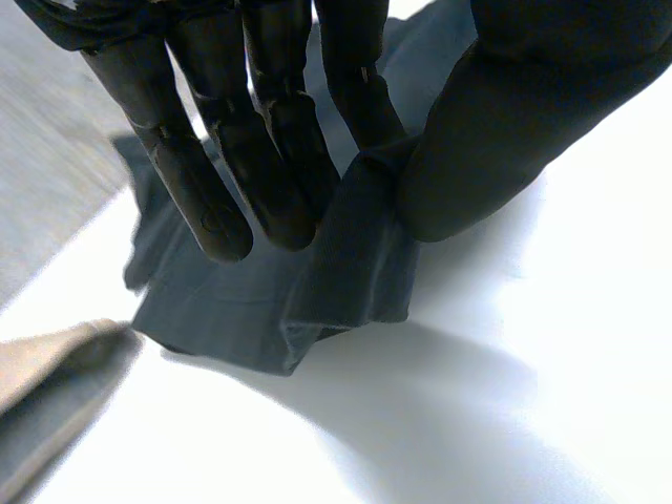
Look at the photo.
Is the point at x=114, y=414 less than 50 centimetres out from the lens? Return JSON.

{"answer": true}

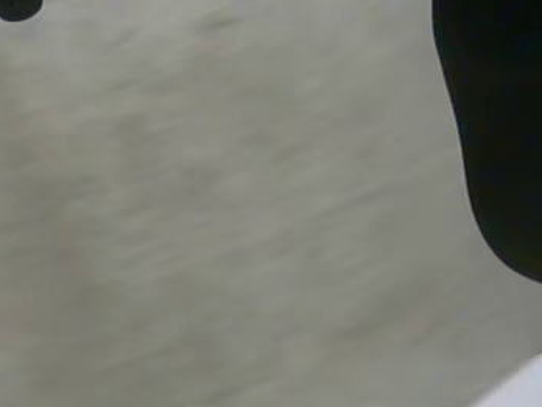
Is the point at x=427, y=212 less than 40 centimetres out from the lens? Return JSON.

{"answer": false}

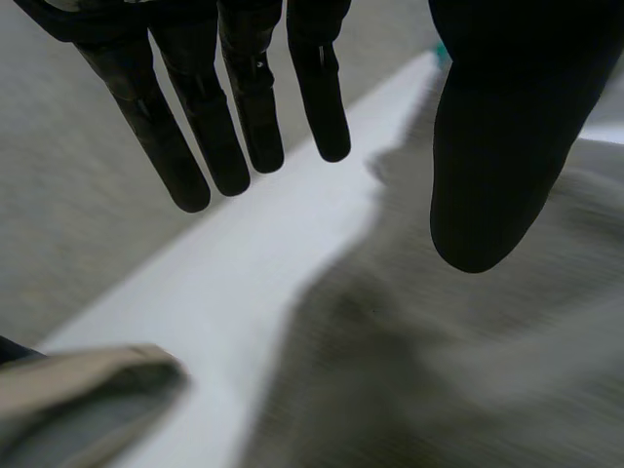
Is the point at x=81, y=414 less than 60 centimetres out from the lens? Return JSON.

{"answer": true}

